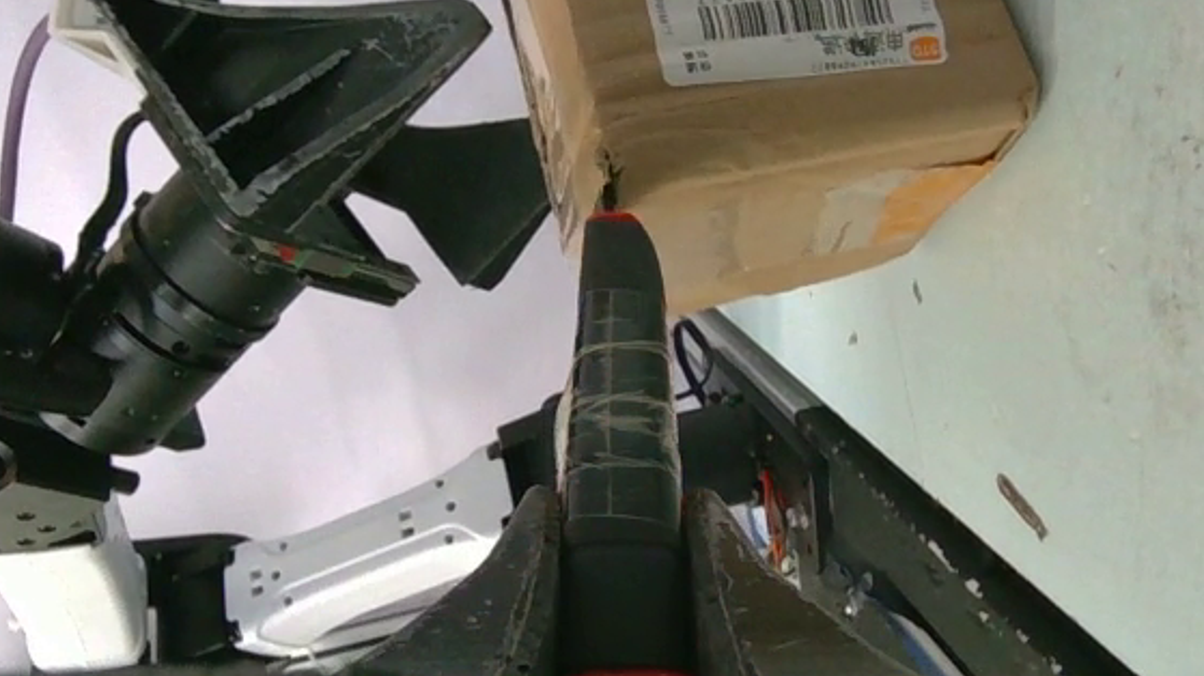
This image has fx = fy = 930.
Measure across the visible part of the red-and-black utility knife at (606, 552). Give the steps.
Actual span ≈ 1.5 cm
Edges: (563, 555), (683, 547)
Span in the image = √((683 − 563)² + (555 − 547)²) = 120 px
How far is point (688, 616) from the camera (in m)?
0.106
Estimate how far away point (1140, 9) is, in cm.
20.3
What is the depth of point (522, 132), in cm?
34.3
